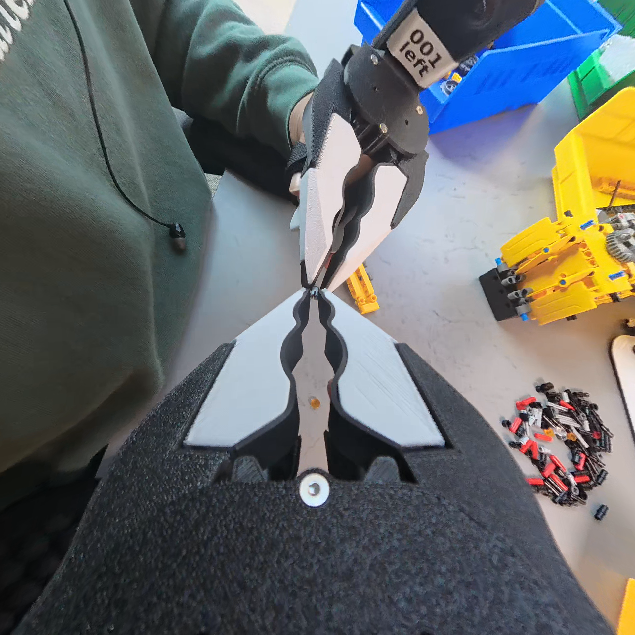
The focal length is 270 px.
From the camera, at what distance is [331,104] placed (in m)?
0.155

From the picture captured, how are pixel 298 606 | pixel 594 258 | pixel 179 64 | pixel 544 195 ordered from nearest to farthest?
pixel 298 606 < pixel 594 258 < pixel 179 64 < pixel 544 195

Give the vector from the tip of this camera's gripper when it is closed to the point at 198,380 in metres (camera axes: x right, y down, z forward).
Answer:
(-0.036, 0.033, -0.072)

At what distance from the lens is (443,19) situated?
0.460ft

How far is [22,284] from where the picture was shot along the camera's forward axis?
0.406 feet

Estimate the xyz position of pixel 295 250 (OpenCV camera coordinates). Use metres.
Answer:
(-0.024, -0.072, 0.285)

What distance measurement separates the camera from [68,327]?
14.4cm

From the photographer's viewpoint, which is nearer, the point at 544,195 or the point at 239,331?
the point at 239,331

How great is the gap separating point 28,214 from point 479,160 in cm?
48.3

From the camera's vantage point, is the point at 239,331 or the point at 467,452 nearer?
the point at 467,452

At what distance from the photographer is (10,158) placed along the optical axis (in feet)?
0.376

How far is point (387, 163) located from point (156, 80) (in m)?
0.202

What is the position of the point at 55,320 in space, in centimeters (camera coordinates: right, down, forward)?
(-13.6, 0.2, 13.8)

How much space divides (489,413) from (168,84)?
0.475 metres

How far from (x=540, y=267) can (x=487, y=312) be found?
6.5 centimetres

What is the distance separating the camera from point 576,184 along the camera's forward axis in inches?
12.84

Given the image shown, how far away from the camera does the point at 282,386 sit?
78 millimetres

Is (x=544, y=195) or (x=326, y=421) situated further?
(x=544, y=195)

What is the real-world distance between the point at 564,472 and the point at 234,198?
1.411 feet

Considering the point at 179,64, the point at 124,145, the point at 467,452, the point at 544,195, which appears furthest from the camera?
the point at 544,195

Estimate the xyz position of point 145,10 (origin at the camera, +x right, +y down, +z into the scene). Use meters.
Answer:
(-0.155, -0.276, 0.240)

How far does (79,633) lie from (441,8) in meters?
0.244

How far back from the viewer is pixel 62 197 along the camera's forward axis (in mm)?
132

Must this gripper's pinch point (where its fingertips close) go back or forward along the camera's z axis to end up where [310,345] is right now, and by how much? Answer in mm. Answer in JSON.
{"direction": "forward", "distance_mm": 103}

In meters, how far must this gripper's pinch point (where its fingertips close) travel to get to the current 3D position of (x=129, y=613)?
0.131

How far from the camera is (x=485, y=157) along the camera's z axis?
0.388 metres

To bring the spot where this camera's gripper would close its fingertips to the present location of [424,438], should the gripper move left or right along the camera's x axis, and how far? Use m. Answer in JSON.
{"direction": "right", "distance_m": 0.026}
